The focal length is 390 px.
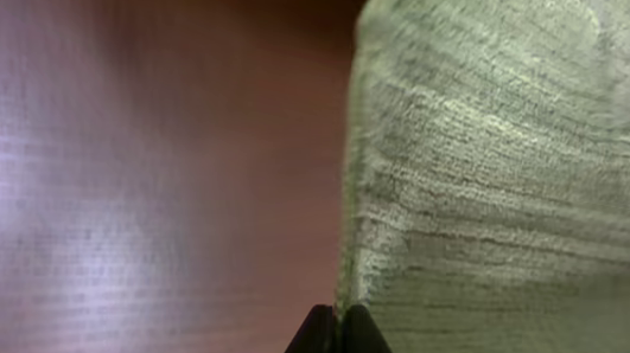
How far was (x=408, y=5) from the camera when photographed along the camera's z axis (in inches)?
6.02

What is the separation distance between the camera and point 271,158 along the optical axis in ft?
0.529

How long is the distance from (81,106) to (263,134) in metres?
0.061

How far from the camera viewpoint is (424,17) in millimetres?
157

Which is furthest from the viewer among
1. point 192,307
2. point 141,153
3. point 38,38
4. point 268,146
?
point 192,307

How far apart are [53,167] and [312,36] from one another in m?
0.099

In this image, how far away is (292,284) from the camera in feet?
0.661

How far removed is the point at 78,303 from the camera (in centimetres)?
15.4

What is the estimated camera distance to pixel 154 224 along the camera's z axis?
15.2cm

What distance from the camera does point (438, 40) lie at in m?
0.164

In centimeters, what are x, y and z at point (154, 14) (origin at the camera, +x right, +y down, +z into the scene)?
(-4.9, -4.9, 12.1)

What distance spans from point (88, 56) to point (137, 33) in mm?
15

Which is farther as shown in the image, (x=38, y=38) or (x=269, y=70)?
(x=269, y=70)

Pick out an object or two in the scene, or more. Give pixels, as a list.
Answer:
- cloth (522, 175)

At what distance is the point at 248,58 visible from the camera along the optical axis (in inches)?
5.47

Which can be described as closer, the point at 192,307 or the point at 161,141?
the point at 161,141

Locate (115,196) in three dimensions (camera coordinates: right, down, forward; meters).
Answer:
(-0.071, 0.007, 0.141)
